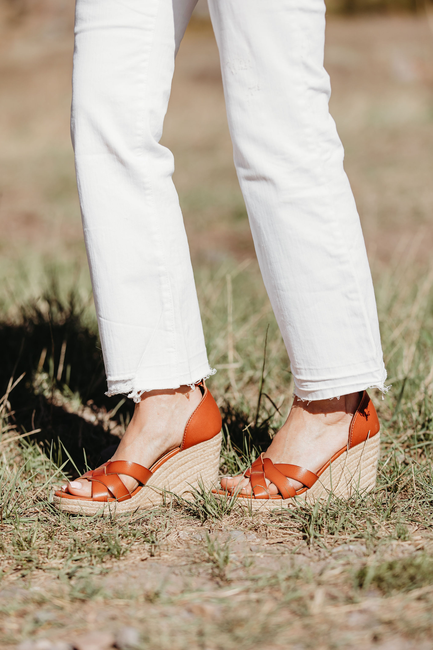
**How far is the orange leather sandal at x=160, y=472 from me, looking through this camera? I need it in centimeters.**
104.8 centimeters

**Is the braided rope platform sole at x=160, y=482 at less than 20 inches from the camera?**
No

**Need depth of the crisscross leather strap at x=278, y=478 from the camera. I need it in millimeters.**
1016 millimeters

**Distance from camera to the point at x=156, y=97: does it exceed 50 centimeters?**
Yes

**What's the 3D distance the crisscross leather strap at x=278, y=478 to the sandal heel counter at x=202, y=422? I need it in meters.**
0.129 meters

